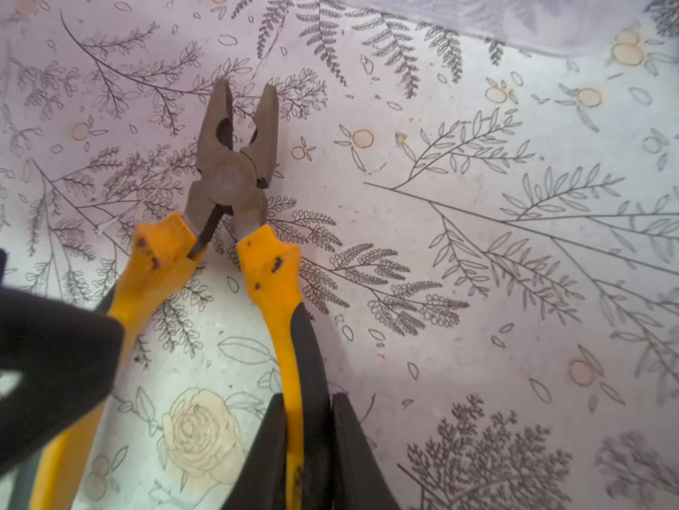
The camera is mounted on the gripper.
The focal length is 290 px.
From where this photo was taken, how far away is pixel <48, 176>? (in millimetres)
Depth: 121 mm.
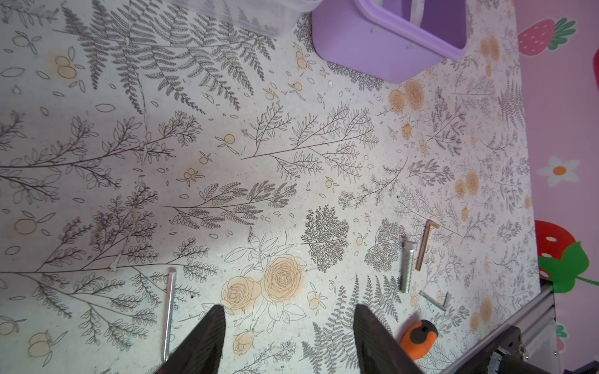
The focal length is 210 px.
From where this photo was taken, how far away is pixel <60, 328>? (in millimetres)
Depth: 130 mm.
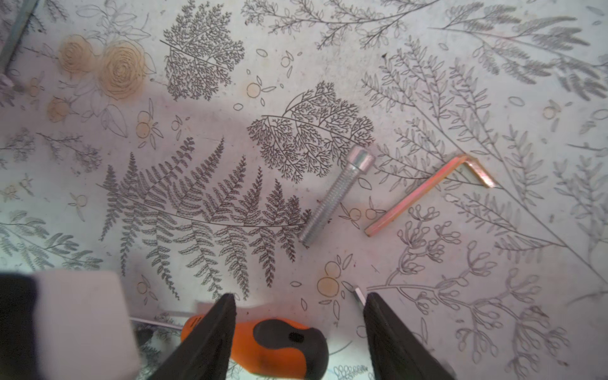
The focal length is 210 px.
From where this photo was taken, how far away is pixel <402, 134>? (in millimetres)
Depth: 123 mm.
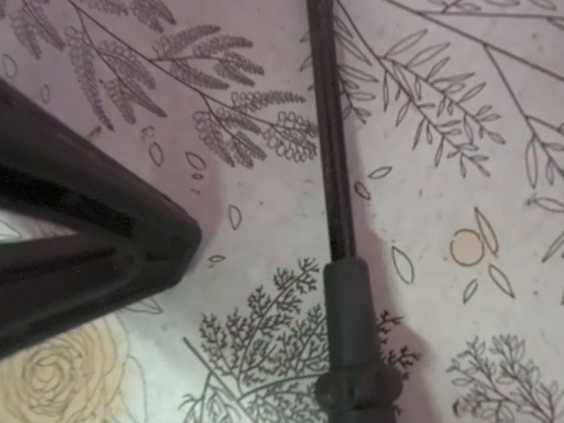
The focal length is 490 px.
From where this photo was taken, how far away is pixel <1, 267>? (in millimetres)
Depth: 97 mm.
